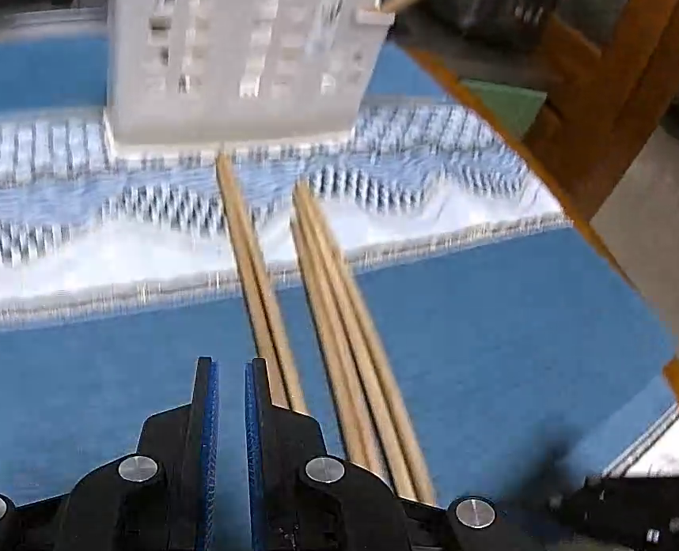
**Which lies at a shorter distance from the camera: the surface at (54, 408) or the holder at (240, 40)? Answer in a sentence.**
The surface at (54, 408) is in front.

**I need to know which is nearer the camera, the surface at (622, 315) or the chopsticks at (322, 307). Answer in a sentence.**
The nearer one is the chopsticks at (322, 307).

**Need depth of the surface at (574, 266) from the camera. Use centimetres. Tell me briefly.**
About 37.3 cm from the camera.

